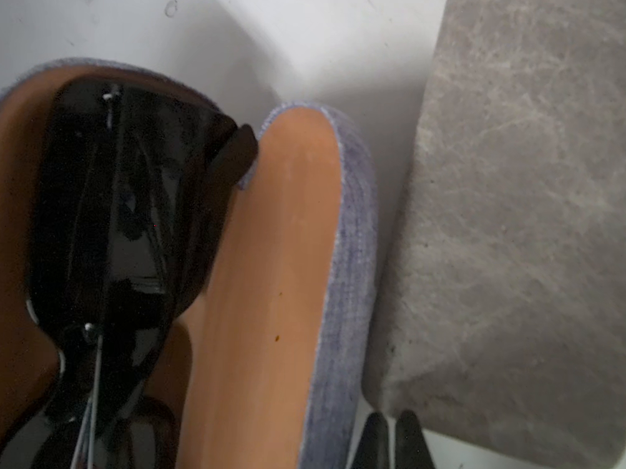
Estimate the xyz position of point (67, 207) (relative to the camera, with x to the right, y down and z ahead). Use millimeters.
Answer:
(-47, -5, 92)

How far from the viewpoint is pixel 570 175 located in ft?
0.29

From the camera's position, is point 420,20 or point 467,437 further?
point 420,20

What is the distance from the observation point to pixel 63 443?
0.323ft

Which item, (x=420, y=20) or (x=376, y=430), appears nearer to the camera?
(x=376, y=430)

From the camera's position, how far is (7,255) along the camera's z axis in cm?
8.9

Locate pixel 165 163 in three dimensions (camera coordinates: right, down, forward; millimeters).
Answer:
(-31, -15, 98)

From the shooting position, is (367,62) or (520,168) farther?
(367,62)

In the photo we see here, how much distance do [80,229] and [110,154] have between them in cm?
1.5

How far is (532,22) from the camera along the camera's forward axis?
0.286ft

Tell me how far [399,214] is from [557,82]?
4.7 centimetres

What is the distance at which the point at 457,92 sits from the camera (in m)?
0.09

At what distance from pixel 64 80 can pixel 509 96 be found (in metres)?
0.09

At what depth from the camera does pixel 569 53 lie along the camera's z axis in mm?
86

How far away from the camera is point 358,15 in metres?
0.12

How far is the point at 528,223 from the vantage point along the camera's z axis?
3.60 inches

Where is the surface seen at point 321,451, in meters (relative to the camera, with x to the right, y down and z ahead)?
(0.003, 0.038, 0.083)

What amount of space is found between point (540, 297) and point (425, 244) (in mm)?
29

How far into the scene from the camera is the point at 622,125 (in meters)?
0.08

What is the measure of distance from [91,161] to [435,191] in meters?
0.07

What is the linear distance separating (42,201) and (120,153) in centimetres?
1.6
